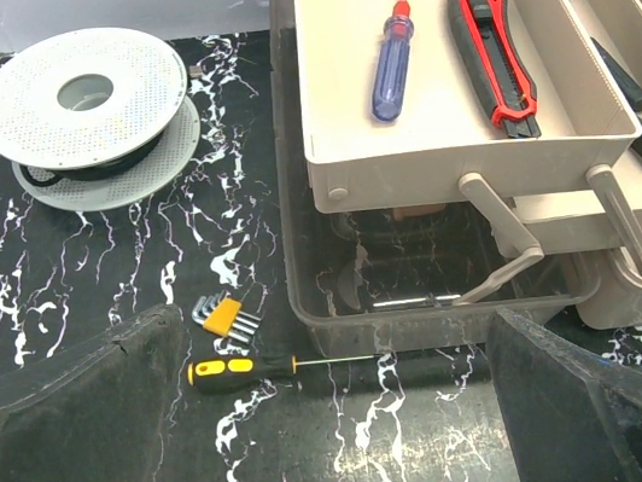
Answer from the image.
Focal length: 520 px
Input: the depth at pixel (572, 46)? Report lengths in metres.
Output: Roughly 0.308 metres from the viewpoint.
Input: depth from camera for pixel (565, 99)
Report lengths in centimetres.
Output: Looks like 31.5 centimetres.
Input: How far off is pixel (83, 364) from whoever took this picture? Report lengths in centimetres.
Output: Approximately 9.9 centimetres.
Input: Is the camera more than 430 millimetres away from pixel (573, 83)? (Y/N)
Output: N.
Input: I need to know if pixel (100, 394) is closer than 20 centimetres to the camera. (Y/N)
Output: Y.
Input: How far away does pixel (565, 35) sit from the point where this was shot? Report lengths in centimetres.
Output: Somewhere near 31.3 centimetres.
